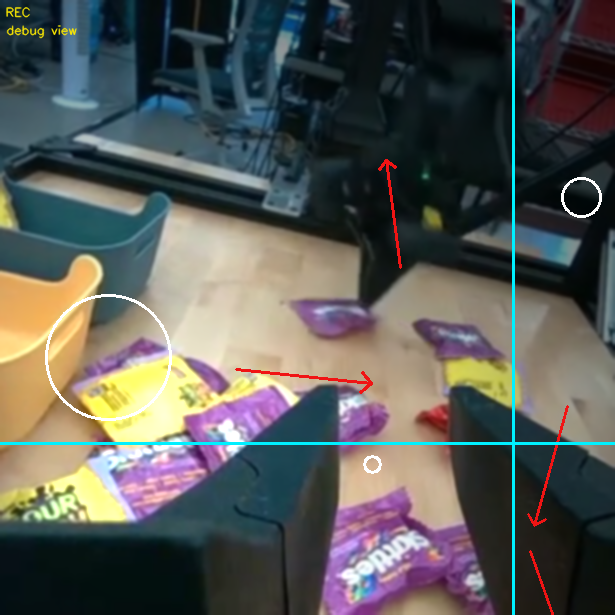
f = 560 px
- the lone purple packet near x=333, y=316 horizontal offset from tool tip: 31 mm to the left.
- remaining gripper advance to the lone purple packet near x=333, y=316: 425 mm.
